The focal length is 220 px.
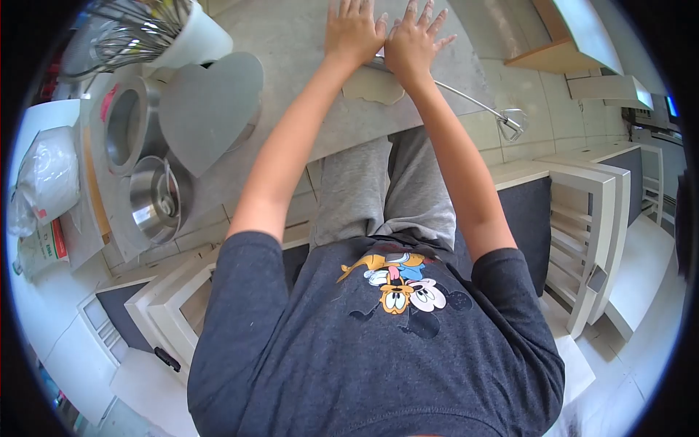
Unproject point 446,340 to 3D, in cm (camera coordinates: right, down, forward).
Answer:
(8.3, 9.9, 16.2)

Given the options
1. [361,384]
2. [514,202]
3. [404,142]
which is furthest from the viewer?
[514,202]

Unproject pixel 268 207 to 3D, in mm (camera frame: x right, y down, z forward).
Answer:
(-82, -19, 212)

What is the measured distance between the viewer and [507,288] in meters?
0.179

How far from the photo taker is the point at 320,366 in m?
0.145

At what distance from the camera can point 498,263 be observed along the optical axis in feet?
0.641

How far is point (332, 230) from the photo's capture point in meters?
0.403

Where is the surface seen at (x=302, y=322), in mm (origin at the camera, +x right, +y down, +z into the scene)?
(-42, 86, 183)

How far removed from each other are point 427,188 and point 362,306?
11.94 inches

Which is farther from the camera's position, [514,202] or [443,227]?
[514,202]

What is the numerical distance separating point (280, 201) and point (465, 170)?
0.690 feet

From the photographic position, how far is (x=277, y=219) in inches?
8.80

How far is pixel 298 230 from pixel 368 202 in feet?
1.444

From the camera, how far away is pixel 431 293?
21.3 centimetres

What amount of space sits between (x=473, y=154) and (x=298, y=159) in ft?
0.668

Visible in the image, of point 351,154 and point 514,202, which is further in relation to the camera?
point 514,202

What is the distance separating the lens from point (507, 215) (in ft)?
1.779

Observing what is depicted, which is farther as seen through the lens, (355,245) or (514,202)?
(514,202)

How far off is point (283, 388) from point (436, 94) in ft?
1.137

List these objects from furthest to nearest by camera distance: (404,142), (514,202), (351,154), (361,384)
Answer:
(514,202)
(404,142)
(351,154)
(361,384)

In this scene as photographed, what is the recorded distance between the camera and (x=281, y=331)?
174 millimetres

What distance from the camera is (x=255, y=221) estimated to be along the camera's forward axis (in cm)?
20.5

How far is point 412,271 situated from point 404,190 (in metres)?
0.231
